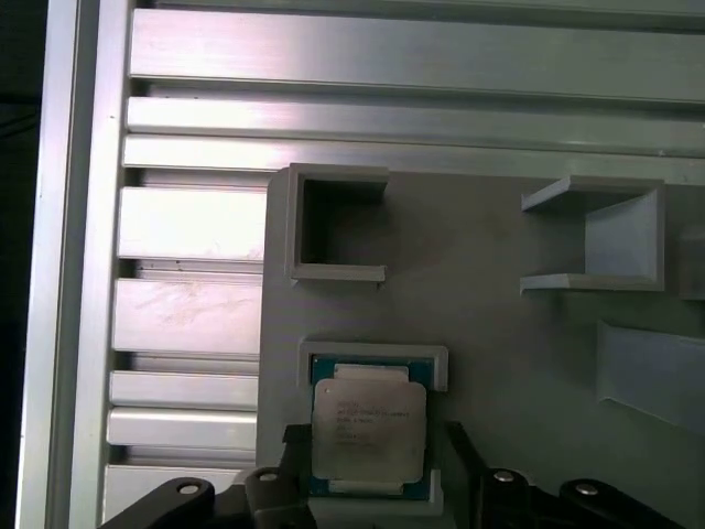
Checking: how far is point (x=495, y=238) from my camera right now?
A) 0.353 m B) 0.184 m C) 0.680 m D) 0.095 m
B

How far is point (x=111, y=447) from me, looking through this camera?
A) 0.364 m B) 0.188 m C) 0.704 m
B

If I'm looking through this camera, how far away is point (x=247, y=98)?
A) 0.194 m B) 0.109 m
A

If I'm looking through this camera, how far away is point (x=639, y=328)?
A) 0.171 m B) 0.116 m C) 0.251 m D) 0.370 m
A

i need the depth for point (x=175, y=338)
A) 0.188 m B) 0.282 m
A

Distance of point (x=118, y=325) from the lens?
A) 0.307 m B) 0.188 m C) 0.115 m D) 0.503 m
B

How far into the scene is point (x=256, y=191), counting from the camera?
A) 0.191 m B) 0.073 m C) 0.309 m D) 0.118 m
A

